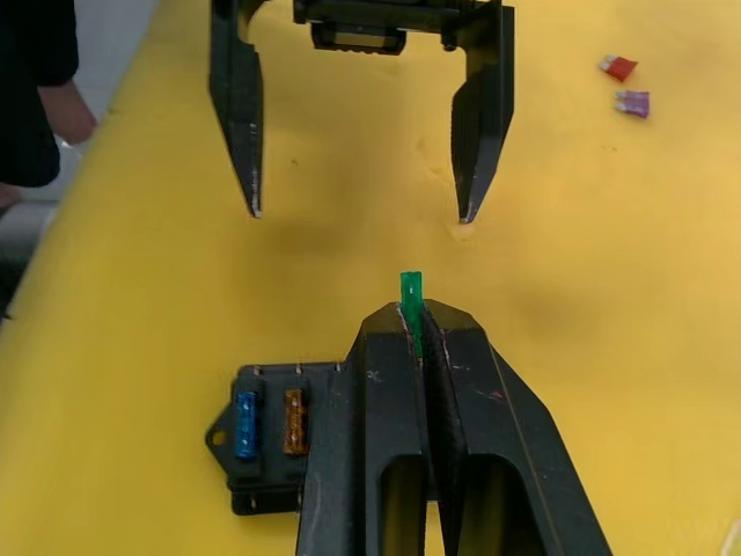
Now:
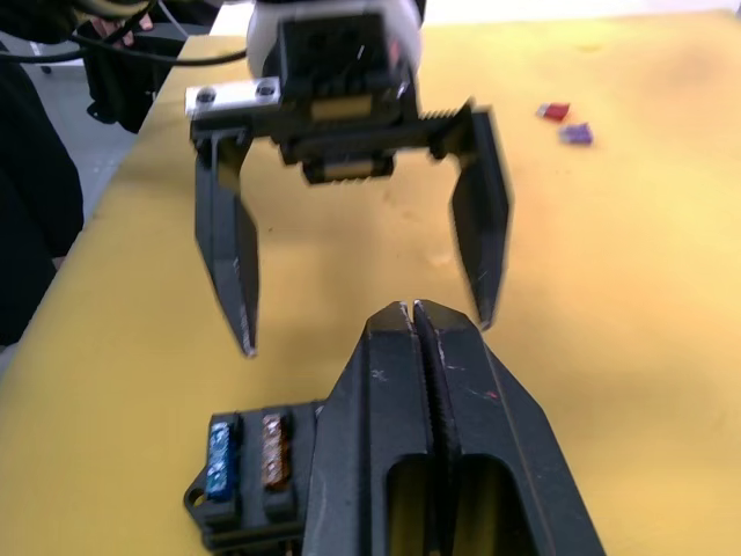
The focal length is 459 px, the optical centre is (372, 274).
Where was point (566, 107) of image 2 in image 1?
[632, 65]
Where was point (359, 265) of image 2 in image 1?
[387, 222]
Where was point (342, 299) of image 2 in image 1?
[366, 257]
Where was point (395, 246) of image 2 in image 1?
[426, 206]
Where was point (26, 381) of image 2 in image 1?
[52, 291]
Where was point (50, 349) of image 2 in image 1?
[74, 260]
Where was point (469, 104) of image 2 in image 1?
moved
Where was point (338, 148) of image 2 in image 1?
moved
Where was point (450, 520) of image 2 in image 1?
on the gripper
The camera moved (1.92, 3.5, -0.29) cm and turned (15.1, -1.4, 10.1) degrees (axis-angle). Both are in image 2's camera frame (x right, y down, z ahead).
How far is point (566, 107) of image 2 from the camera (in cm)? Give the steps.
Same point in image 1: (632, 65)
Lens distortion: small
With the camera's turn undone = (632, 65) rotated by (-15.1, 1.4, -10.1) degrees = (595, 157)
Shift in y = 157 - 107 = 50 px
Pixels from centre = 157 - 274 = -117 px
Depth = (focal length * move down - pixels from centre * move ahead) / shift = (459 * 3.5 - (-117) * (-0.29)) / 50 = (1606.5 - 33.93) / 50 = 1572.57 / 50 = 31.5 cm
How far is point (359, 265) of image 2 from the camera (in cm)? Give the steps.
Same point in image 1: (387, 222)
Lens distortion: small
With the camera's turn undone = (387, 222) rotated by (-15.1, 1.4, -10.1) degrees = (400, 340)
Shift in y = 340 - 265 = 75 px
Pixels from centre = 340 - 274 = 66 px
Depth = (focal length * move down - pixels from centre * move ahead) / shift = (459 * 3.5 - 66 * (-0.29)) / 75 = (1606.5 - (-19.14)) / 75 = 1625.64 / 75 = 21.7 cm
